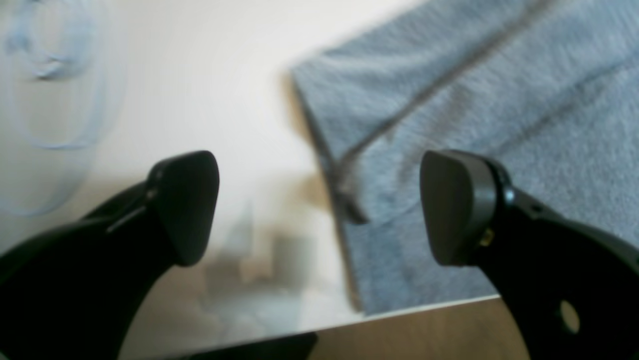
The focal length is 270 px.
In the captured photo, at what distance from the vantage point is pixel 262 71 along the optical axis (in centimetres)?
21.2

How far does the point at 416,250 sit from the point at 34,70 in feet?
1.354

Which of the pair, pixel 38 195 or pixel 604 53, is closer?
pixel 604 53

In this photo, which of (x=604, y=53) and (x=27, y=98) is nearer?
(x=604, y=53)

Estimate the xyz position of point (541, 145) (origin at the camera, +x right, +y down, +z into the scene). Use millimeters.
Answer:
(148, -25, 183)

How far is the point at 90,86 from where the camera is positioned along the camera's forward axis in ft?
0.831

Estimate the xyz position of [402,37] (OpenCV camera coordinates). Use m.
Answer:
(0.054, -0.101, 0.188)

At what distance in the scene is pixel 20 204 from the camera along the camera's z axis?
29.6 centimetres

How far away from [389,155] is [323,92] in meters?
0.069

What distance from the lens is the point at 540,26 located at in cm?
17.2

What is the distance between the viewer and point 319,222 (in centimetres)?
22.3

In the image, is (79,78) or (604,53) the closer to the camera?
(604,53)

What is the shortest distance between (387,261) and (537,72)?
0.544 feet

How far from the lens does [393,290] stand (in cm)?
21.5

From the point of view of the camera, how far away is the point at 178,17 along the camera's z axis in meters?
0.219

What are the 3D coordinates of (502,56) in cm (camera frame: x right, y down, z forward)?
(11.8, -8.4, 17.8)

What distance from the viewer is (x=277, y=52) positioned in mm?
206

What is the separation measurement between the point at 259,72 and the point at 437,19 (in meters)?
0.133

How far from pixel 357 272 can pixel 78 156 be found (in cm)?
29.4

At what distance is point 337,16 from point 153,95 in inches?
6.77

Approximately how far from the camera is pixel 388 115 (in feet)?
0.650
